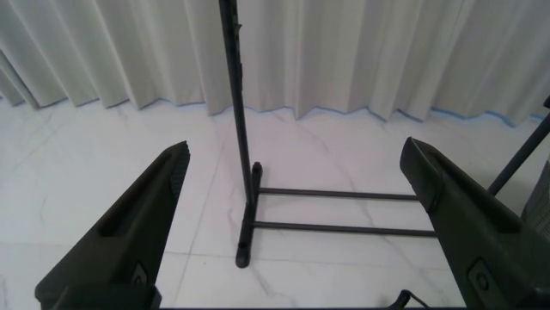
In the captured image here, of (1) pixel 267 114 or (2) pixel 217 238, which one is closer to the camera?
(2) pixel 217 238

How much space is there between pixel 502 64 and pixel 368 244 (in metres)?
0.977

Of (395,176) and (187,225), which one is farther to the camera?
(395,176)

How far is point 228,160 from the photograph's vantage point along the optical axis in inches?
44.40

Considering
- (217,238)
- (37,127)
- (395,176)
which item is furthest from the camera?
(37,127)

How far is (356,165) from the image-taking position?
1103 mm

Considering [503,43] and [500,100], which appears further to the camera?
[500,100]

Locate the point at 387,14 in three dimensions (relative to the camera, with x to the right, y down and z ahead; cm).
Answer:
(44.1, -55.7, 107.3)

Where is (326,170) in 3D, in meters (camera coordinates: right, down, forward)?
(0.203, 0.055, 1.083)

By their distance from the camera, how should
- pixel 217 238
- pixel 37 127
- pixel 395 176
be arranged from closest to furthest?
pixel 217 238, pixel 395 176, pixel 37 127

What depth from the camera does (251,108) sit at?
1394mm

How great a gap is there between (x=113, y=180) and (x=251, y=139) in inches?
22.03

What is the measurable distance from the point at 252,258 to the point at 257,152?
46.5 cm

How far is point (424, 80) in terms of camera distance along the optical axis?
120.4 cm

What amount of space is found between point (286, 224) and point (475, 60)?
1.049m

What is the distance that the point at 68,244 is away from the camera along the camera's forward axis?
846 millimetres

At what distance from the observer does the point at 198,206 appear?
957 millimetres

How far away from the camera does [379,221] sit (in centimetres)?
91.2

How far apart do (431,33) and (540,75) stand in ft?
1.668

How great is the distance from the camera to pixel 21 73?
128.4 centimetres

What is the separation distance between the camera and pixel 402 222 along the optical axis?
909 millimetres

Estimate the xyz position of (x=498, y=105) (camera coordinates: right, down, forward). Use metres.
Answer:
(1.060, -0.242, 1.294)

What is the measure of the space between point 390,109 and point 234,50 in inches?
36.52
